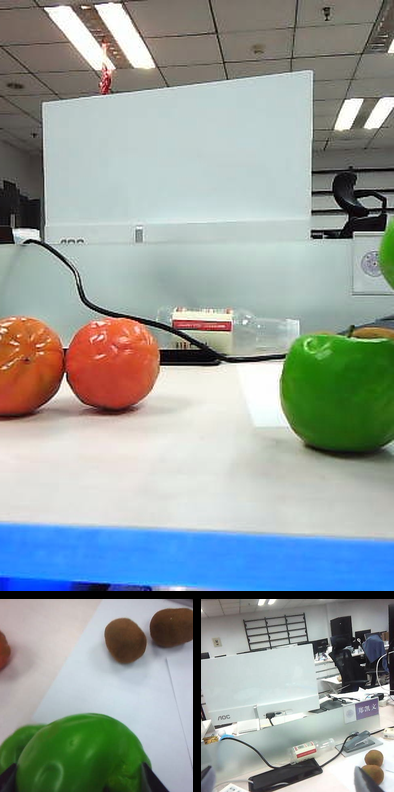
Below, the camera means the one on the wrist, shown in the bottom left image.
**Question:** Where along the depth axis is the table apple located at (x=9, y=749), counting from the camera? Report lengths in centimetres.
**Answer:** Roughly 18.1 cm.

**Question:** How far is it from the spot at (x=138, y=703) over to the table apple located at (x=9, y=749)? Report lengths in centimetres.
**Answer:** Roughly 17.4 cm.

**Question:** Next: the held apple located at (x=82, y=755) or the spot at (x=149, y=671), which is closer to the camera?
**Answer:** The held apple located at (x=82, y=755).

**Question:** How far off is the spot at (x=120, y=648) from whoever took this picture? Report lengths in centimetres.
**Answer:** Roughly 26.6 cm.

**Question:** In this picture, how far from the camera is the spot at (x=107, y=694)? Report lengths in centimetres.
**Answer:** Roughly 27.5 cm.

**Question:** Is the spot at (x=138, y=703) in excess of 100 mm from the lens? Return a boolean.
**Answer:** True

